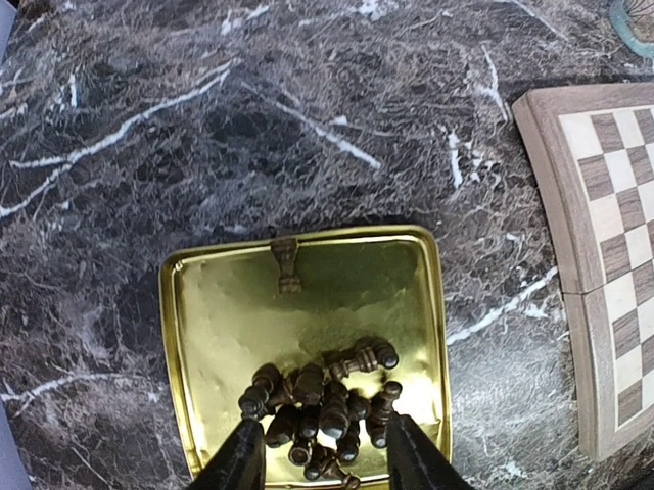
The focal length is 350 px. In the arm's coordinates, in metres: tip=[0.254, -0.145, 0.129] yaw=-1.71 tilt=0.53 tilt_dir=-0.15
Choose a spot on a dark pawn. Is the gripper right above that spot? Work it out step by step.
Dark pawn: at (282, 428)
Spot straight below the gripper: (324, 355)
Offset right in the picture ≈ -0.024 m
Offset up in the picture ≈ -0.038 m
Picture right, in the arm's axes = (cos(yaw), sin(yaw)) = (cos(-1.71), sin(-1.71)) = (-0.139, -0.990)
Picture up, in the arm's axes = (-sin(yaw), cos(yaw)) = (0.990, -0.139)
Move = offset right · picture right + offset up · picture up = -0.024 · (-0.139, -0.990) + (-0.038) · (0.990, -0.139) = (-0.034, 0.029) m
Target = tip + move = (0.254, -0.145) + (-0.034, 0.029) = (0.220, -0.116) m
Length of the move = √((-0.034)² + 0.029²) = 0.045 m
Lined up (within 0.02 m)? 0.045 ≥ 0.02, so no
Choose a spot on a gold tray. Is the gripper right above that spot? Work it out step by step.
Gold tray: at (371, 280)
Spot straight below the gripper: (324, 355)
Offset right in the picture ≈ 0.030 m
Offset up in the picture ≈ 0.046 m
Picture right, in the arm's axes = (cos(yaw), sin(yaw)) = (cos(-1.71), sin(-1.71)) = (-0.139, -0.990)
Picture up, in the arm's axes = (-sin(yaw), cos(yaw)) = (0.990, -0.139)
Move = offset right · picture right + offset up · picture up = 0.030 · (-0.139, -0.990) + 0.046 · (0.990, -0.139) = (0.041, -0.036) m
Target = tip + move = (0.254, -0.145) + (0.041, -0.036) = (0.295, -0.181) m
Length of the move = √(0.041² + (-0.036)²) = 0.055 m
Lined up (within 0.02 m)? 0.055 ≥ 0.02, so no
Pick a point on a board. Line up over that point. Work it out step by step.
Board: at (587, 135)
Spot straight below the gripper: (324, 355)
Offset right in the picture ≈ 0.192 m
Offset up in the picture ≈ 0.140 m
Picture right, in the arm's axes = (cos(yaw), sin(yaw)) = (cos(-1.71), sin(-1.71)) = (-0.139, -0.990)
Picture up, in the arm's axes = (-sin(yaw), cos(yaw)) = (0.990, -0.139)
Move = offset right · picture right + offset up · picture up = 0.192 · (-0.139, -0.990) + 0.140 · (0.990, -0.139) = (0.112, -0.210) m
Target = tip + move = (0.254, -0.145) + (0.112, -0.210) = (0.366, -0.355) m
Length of the move = √(0.112² + (-0.210)²) = 0.238 m
Lined up before the move (within 0.02 m)? 0.238 ≥ 0.02, so no
